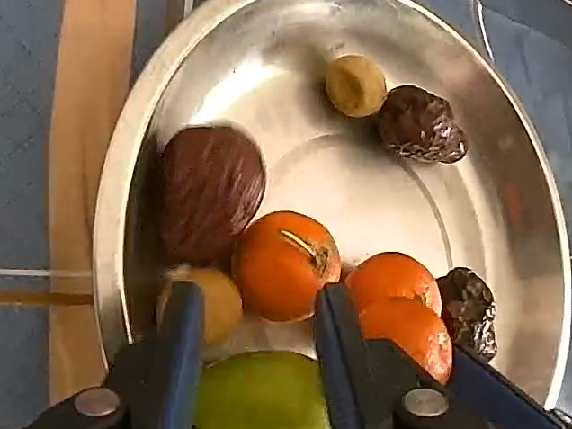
If the camera image were flipped horizontally, on which side of the green fruit near (261, 409) would the small yellow fruit near (356, 84) appear, right or left?
left
If I want a cropped picture showing the small yellow fruit near (356, 84) without the green fruit near (261, 409), should I cut from the left or right side?
left
